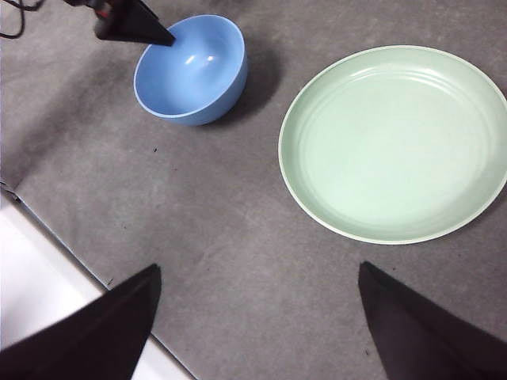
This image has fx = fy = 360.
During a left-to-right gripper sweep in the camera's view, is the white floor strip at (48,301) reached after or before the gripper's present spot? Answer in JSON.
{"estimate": "before"}
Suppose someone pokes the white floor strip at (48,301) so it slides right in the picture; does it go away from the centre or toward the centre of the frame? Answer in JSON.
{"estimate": "toward the centre"}
